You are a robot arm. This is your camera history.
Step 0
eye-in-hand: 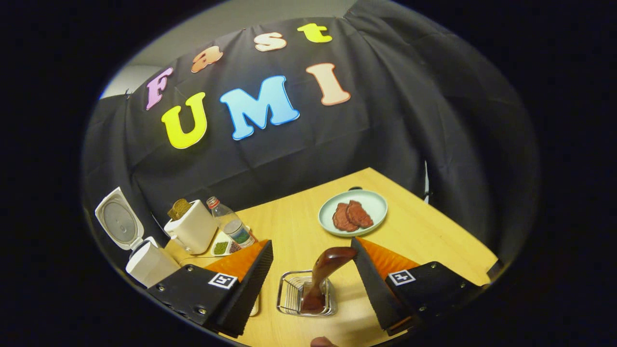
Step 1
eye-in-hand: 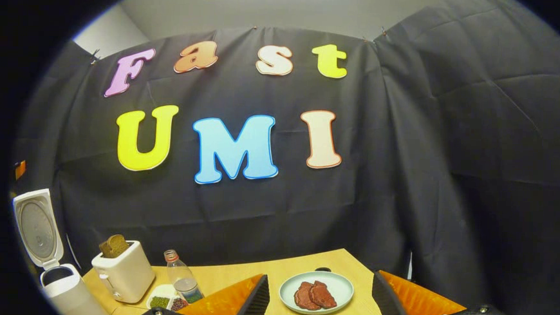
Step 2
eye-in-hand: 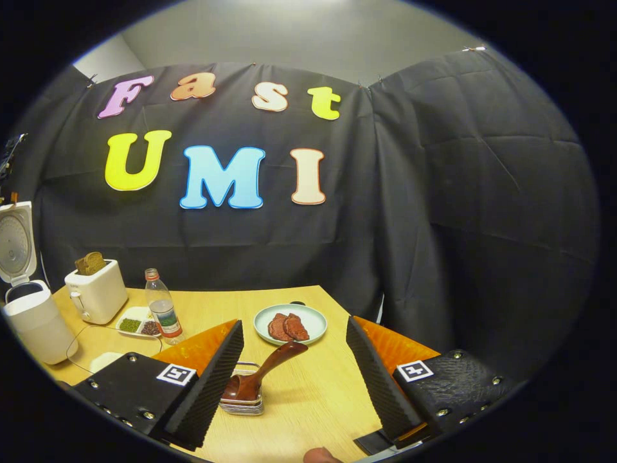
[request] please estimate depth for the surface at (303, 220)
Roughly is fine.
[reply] The camera is separated from the surface at (303, 220) by 93 centimeters.
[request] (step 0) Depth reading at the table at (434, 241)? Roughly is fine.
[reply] The table at (434, 241) is at a depth of 24 centimeters.
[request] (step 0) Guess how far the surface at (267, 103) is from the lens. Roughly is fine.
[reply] From where the picture was taken, the surface at (267, 103) is about 68 centimeters away.
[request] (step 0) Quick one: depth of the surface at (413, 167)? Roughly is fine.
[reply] The distance between the camera and the surface at (413, 167) comes out to 69 centimeters.
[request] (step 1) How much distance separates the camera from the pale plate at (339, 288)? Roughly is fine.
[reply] The distance between the lens and the pale plate at (339, 288) is 44 centimeters.
